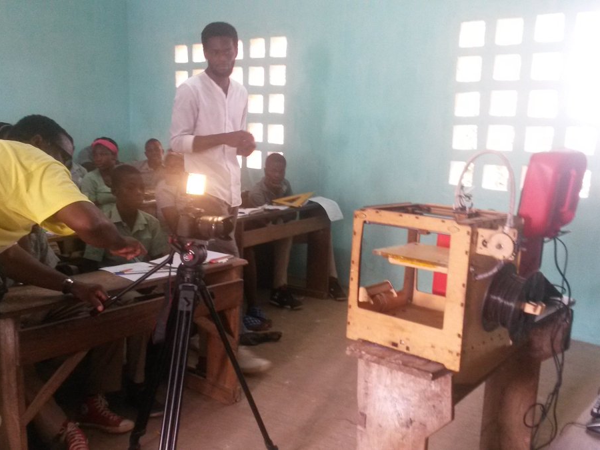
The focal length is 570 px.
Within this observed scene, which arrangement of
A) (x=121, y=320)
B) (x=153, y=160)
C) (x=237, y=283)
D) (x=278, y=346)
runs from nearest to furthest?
(x=121, y=320) → (x=237, y=283) → (x=278, y=346) → (x=153, y=160)

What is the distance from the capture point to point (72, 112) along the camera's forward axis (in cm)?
501

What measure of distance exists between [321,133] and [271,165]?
1.46 feet

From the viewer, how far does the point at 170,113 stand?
5.07m

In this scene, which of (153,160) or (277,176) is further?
(153,160)

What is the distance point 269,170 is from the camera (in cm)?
413

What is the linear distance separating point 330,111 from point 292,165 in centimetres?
52

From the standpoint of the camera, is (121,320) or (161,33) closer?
(121,320)

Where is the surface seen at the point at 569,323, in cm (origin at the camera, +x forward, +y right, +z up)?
(169, 80, -29)

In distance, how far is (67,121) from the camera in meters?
4.99

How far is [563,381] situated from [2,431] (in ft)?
8.20

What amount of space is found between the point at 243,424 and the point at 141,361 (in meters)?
0.52

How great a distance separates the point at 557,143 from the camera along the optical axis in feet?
10.7

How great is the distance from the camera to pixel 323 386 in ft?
8.79

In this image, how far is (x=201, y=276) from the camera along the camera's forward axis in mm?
1715

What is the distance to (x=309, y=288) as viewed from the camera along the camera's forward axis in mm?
4169

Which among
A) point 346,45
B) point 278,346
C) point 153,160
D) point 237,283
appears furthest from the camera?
point 153,160

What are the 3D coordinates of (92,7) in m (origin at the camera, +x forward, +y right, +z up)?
(5.07, -1.87, 1.96)

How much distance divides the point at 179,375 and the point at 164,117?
152 inches

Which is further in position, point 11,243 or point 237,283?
point 237,283

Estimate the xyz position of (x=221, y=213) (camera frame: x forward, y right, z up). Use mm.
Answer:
(2638, -370, 56)

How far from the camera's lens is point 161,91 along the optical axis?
5.14m

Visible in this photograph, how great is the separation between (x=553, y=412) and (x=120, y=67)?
4629mm
